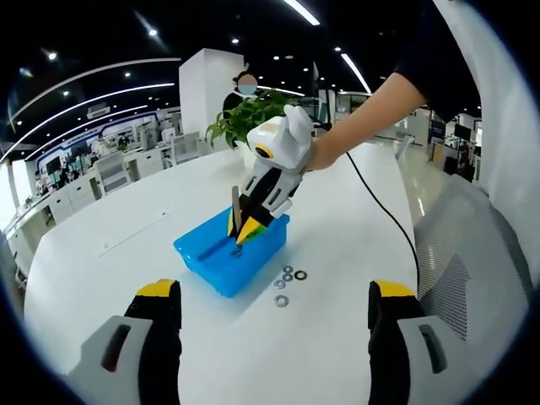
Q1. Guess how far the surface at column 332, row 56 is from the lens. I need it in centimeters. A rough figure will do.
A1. 307 cm

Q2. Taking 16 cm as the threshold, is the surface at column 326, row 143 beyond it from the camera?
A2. Yes

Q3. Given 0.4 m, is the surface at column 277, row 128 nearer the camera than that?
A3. Yes

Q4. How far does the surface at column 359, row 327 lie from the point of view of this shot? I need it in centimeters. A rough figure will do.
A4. 16 cm

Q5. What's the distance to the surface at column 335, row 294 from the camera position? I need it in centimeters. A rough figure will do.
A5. 21 cm

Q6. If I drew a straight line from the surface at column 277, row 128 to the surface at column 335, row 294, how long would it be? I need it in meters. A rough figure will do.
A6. 0.23 m

